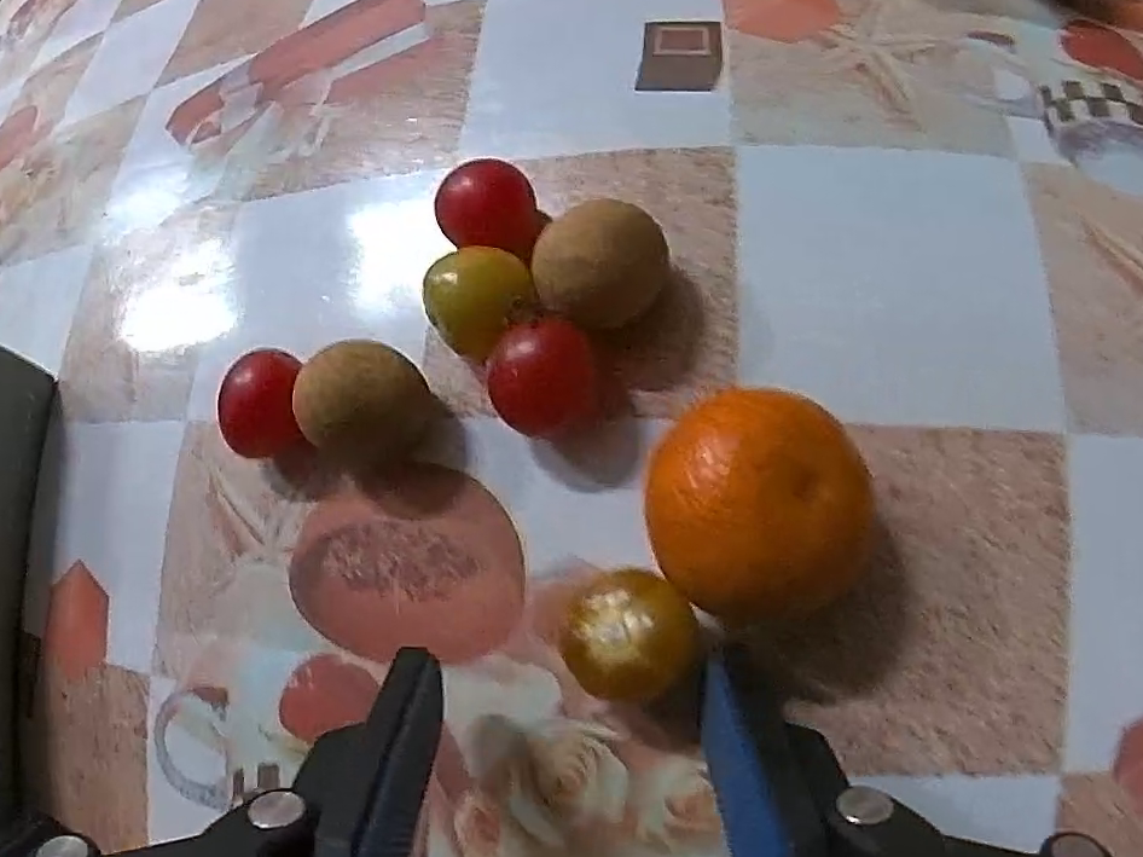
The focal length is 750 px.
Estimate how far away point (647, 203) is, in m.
0.152
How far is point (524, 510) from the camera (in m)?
0.144
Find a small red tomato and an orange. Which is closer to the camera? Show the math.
Small red tomato: at (253, 405), depth ≈ 14.5 cm
Orange: at (755, 487), depth ≈ 10.3 cm
Compare the depths: 10.3 < 14.5
Closer: orange
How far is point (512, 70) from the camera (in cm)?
17.1
